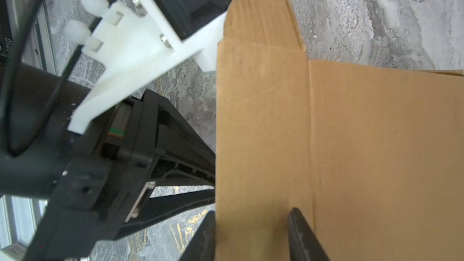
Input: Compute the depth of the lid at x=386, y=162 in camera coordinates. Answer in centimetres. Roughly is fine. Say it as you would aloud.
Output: thirteen centimetres
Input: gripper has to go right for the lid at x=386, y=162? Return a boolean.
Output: true
